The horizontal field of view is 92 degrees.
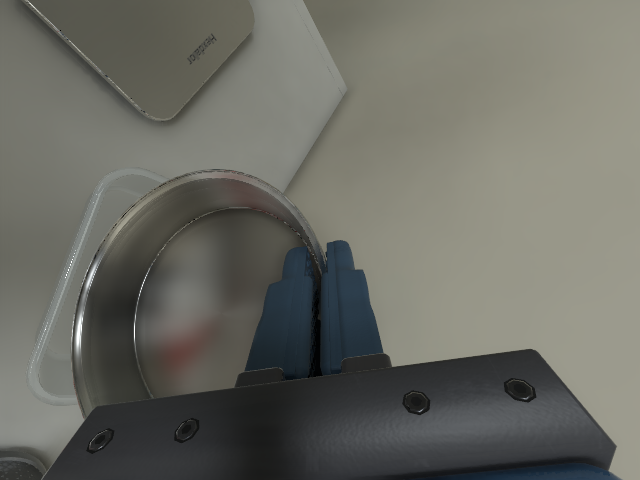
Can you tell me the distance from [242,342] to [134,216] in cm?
9.6

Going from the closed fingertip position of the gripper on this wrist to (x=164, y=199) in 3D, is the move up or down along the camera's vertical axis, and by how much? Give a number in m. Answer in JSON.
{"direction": "up", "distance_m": 0.038}

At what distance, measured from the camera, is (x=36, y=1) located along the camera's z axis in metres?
0.201

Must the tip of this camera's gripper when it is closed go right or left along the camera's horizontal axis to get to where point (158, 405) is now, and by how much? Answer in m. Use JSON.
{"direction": "left", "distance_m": 0.035}

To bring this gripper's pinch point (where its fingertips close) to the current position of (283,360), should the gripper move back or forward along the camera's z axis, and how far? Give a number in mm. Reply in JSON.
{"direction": "back", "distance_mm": 69}

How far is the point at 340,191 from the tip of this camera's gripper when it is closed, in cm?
20.2

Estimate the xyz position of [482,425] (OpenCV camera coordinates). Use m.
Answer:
(0.026, 0.030, 0.050)

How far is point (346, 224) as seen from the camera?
30.7 cm

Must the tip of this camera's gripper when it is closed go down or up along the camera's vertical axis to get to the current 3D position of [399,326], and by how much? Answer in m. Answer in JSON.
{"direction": "down", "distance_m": 0.047}

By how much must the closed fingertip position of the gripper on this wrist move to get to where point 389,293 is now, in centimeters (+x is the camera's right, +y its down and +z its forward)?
(5.2, 2.7, 8.5)

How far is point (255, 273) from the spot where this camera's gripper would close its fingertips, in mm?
45

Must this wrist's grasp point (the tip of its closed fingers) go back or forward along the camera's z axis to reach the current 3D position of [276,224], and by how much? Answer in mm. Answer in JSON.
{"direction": "forward", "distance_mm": 26}

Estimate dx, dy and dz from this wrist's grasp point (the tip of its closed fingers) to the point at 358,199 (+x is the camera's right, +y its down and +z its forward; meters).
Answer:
(0.038, -0.056, 0.166)

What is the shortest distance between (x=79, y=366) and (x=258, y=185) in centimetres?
13.6

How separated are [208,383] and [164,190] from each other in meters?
0.110

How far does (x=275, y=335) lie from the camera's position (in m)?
0.093

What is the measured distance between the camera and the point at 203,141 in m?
0.312

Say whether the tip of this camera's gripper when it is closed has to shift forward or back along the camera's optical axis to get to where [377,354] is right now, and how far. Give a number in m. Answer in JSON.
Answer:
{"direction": "back", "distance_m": 0.075}

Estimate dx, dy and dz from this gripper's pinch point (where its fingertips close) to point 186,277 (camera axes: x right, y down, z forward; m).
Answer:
(-0.083, 0.009, 0.038)

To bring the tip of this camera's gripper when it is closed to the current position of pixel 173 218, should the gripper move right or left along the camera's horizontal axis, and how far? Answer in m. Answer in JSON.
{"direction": "left", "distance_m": 0.092}
